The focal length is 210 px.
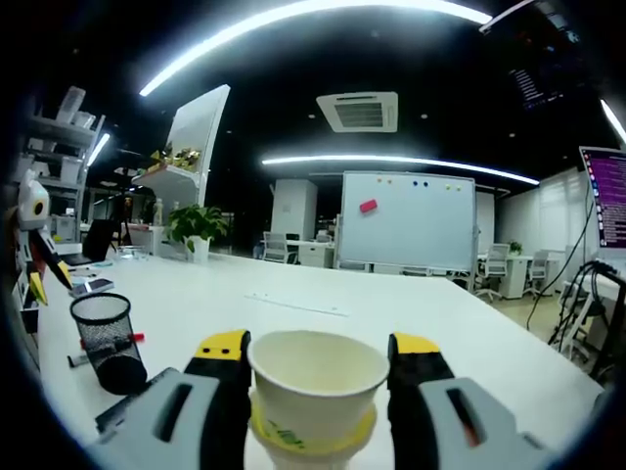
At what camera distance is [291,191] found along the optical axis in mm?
6123

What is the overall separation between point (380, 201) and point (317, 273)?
640 millimetres

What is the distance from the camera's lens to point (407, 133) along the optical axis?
2895 mm

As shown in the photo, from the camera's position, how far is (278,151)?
4.023m

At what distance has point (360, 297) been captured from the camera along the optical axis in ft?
2.068

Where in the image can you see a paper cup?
[317,377]

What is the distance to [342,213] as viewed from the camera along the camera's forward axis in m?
1.353

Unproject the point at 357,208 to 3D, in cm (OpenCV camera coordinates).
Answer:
(22.7, -17.8, 132.2)

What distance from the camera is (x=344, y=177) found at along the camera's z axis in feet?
4.452

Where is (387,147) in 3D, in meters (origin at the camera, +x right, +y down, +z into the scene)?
(1.225, -1.653, 3.490)

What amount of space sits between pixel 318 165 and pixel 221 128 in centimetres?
273.8

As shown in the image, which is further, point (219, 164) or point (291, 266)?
point (219, 164)

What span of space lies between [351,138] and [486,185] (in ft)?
14.075

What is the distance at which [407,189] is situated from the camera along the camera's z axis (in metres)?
1.221

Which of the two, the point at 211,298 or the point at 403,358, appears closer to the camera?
the point at 403,358

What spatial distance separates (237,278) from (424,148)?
3828 mm

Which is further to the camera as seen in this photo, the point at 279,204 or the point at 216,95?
the point at 279,204

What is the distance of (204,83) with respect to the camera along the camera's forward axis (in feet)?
5.862
